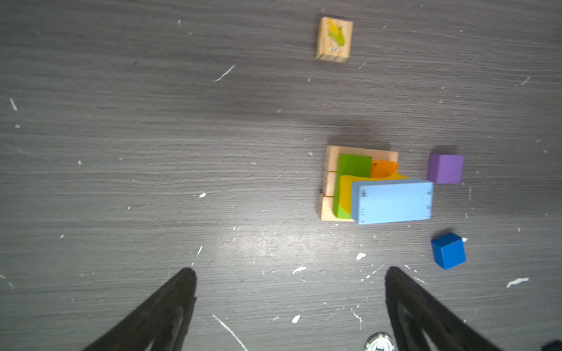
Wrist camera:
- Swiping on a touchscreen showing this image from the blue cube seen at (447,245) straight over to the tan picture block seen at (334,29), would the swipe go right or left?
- left
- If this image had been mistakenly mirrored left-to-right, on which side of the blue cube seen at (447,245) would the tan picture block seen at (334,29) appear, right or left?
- right
